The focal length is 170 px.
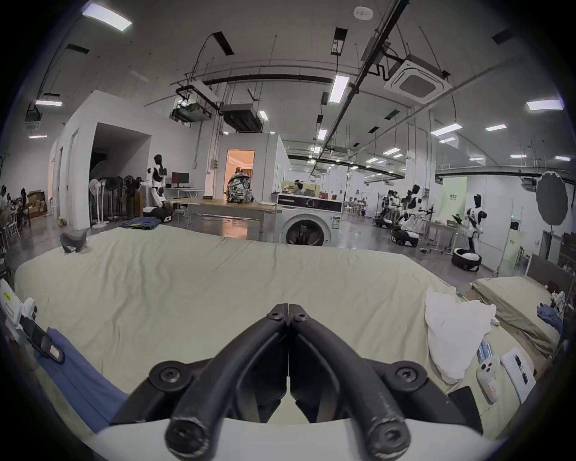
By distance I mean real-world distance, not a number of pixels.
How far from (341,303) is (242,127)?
645.3 centimetres

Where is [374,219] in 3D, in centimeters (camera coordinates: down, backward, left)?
(-45.5, -624.7, -347.2)

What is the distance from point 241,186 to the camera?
4.707 ft

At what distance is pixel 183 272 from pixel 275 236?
3.485 ft

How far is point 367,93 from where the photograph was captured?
4556 millimetres

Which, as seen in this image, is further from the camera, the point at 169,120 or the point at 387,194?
the point at 387,194

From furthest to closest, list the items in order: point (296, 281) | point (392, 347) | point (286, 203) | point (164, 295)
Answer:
point (286, 203), point (296, 281), point (164, 295), point (392, 347)

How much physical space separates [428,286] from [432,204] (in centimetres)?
659.8

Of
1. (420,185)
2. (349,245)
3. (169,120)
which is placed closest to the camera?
(349,245)

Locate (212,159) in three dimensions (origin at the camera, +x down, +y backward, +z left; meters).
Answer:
(-2.680, -5.712, 2.842)

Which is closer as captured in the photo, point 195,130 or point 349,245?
point 349,245

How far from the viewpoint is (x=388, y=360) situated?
253 mm

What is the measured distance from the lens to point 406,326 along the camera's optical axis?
1.125 ft

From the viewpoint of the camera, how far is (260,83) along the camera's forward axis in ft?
16.170

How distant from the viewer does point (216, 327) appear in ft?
1.067

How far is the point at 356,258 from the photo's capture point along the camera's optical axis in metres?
0.848

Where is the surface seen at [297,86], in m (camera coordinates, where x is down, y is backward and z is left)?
(-5.523, -5.017, -0.378)

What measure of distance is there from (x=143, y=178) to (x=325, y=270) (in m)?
5.390

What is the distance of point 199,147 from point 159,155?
2804 millimetres

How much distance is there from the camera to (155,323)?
0.908ft

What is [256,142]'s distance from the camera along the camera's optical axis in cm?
591.8

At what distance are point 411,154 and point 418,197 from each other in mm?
3220
